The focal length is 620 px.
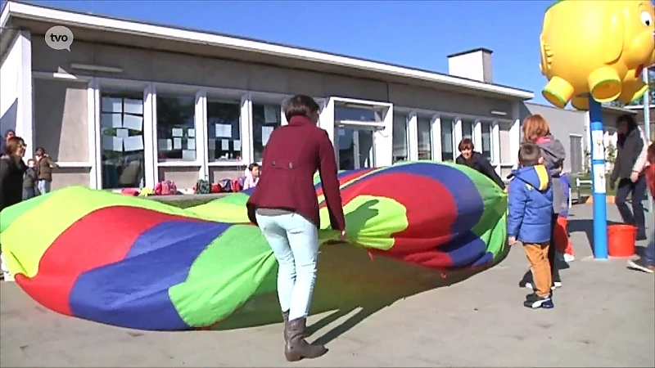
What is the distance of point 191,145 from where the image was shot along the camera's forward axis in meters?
13.9

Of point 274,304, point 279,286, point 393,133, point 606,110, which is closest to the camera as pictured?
point 279,286

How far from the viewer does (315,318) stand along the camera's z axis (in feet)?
18.3

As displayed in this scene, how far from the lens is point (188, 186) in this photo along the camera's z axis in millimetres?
13766

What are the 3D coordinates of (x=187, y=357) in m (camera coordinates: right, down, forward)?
(-1.01, 1.25, 4.50)

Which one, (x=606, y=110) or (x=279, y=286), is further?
(x=606, y=110)

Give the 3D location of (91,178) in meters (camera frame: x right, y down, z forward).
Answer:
(-4.63, -0.10, 12.22)

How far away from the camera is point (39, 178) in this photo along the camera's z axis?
432 inches

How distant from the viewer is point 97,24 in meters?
11.7

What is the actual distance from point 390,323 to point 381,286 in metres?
1.28

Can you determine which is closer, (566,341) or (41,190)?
(566,341)

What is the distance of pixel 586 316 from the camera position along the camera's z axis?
5.50 metres

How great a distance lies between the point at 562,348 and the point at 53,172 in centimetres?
1004

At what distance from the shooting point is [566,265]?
8.01m

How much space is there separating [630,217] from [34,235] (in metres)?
8.42

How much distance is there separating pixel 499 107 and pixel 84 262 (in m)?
20.2

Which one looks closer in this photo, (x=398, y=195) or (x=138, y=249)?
(x=138, y=249)

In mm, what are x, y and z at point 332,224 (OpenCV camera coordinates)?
(33, 296, 4559)

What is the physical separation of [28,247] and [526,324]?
4.62 m

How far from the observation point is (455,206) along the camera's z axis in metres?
6.90

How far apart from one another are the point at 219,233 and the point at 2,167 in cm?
402

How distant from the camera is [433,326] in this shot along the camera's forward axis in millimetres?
5258

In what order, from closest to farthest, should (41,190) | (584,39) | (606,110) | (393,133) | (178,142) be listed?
(584,39), (41,190), (178,142), (393,133), (606,110)
